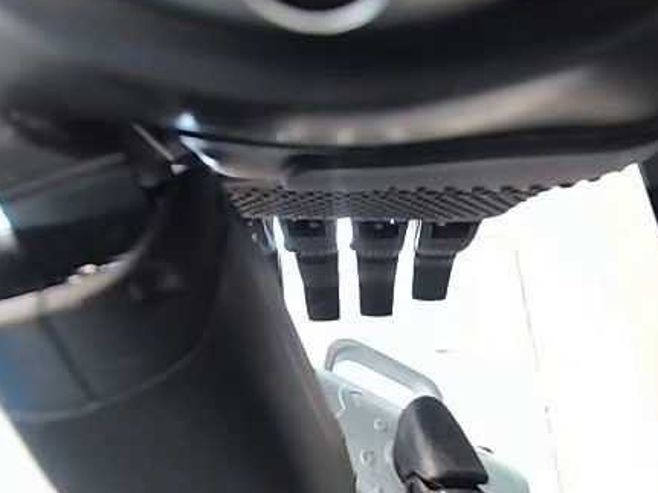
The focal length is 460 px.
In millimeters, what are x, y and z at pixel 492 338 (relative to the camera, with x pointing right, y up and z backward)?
(224, -126, -613)

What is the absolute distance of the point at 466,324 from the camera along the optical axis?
2.063 ft

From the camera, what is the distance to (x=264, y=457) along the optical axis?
0.065 m

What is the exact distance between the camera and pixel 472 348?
614mm

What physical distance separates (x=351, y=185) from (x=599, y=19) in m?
0.035

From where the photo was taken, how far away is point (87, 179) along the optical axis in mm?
52

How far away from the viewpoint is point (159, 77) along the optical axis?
49 millimetres

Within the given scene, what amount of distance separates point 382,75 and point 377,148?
0.011 metres

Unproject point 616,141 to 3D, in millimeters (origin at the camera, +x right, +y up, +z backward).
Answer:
(37, 14, -58)

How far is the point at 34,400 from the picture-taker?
0.053 meters

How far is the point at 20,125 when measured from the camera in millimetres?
51

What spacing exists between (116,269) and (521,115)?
0.161 feet

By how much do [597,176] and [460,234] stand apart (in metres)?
0.075

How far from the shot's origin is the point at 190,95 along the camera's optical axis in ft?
0.166

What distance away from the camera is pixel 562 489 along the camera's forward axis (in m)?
0.528

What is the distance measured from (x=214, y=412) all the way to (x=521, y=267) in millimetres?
650

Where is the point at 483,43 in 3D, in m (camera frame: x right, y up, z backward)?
(0.016, 0.021, -0.047)
